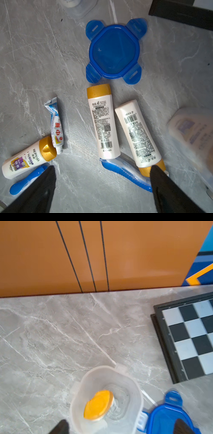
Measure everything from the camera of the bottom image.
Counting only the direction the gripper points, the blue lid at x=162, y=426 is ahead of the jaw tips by 4 inches.
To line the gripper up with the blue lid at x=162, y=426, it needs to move 3 inches right.
